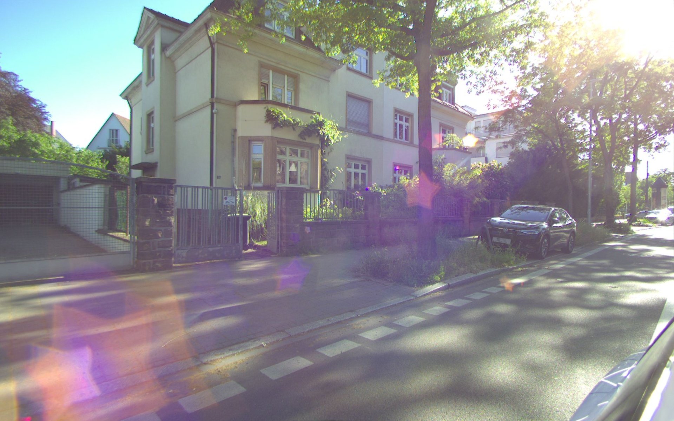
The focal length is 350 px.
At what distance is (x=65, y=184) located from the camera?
17.9 metres

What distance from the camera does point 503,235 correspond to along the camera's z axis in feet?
35.8

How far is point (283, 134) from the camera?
13.7 meters

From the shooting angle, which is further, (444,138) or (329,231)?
(444,138)

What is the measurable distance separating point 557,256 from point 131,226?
1192 cm

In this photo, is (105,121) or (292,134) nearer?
(292,134)

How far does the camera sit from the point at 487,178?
2195 centimetres

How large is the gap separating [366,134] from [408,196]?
6.90 metres

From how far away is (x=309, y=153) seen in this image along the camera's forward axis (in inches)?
585

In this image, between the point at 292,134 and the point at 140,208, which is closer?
the point at 140,208

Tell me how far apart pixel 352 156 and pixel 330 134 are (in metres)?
3.35

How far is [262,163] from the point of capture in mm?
13396

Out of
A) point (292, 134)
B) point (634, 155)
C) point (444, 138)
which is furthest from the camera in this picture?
point (634, 155)

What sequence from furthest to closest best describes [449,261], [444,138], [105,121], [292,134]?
[105,121] > [444,138] > [292,134] > [449,261]

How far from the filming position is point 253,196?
13.1 m

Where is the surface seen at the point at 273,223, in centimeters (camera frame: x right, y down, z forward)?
(-163, 46, 973)

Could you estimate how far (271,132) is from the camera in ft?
43.7

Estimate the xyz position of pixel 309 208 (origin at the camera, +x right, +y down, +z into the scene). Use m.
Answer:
(-0.95, 0.10, 14.49)

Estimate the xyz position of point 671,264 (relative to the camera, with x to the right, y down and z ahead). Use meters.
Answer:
(9.17, 1.50, 9.44)

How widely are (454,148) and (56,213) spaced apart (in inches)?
934

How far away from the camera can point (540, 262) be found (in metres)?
10.0

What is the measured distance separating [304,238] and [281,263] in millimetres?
1742

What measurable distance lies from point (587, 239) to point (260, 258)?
14059 mm
